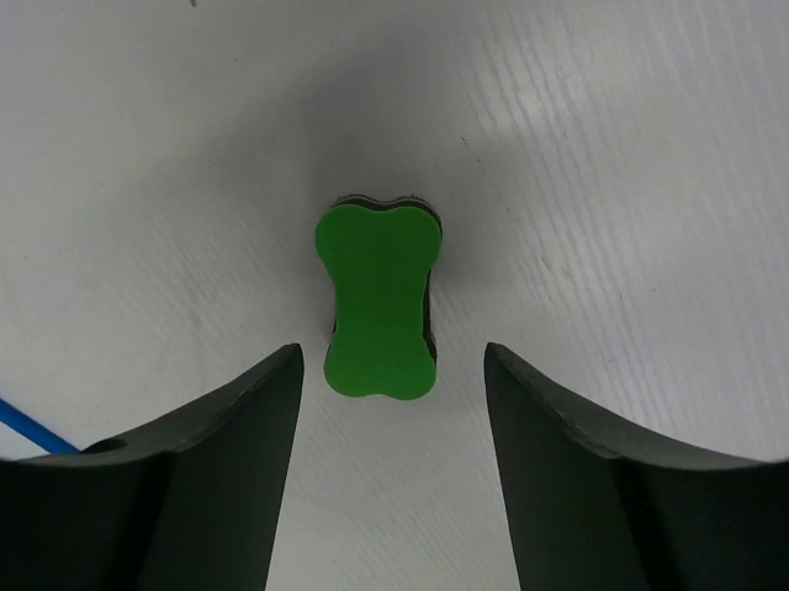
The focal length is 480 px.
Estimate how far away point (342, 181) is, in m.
0.162
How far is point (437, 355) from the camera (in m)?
0.181
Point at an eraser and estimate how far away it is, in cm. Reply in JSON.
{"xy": [376, 302], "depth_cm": 16.4}
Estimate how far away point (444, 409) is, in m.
0.197
